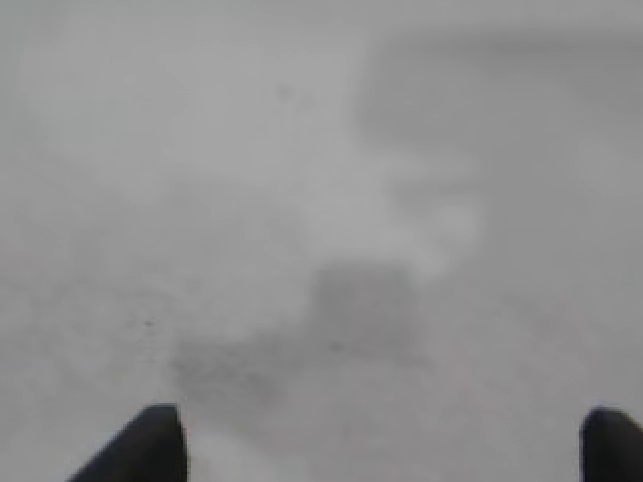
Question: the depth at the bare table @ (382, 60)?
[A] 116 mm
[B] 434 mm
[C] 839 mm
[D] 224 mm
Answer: D

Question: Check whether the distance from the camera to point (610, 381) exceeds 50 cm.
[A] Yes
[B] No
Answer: B

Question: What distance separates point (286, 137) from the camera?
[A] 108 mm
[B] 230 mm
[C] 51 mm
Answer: B

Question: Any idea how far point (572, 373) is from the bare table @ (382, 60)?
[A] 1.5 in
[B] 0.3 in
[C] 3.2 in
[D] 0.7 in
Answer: C

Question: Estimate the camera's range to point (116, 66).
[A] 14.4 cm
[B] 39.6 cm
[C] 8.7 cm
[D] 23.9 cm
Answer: D

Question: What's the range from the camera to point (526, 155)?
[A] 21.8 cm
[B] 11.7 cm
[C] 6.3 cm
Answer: A

